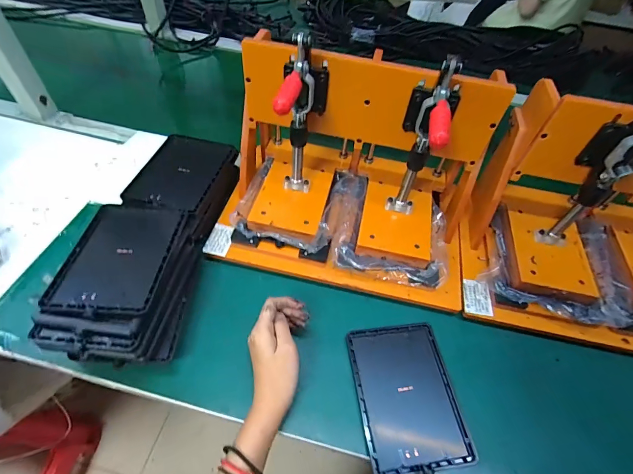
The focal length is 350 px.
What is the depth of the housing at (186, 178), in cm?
54.7
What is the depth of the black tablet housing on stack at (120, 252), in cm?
42.7
